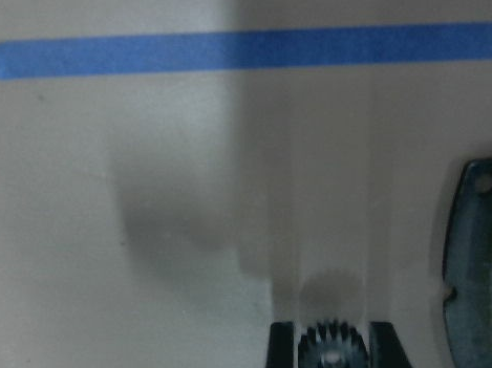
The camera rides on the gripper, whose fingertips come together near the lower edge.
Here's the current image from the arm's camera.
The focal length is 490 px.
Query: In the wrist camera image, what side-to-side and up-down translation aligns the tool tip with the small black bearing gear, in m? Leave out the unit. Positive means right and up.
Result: (-0.001, 0.006)
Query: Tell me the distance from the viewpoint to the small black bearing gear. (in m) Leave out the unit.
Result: 0.149
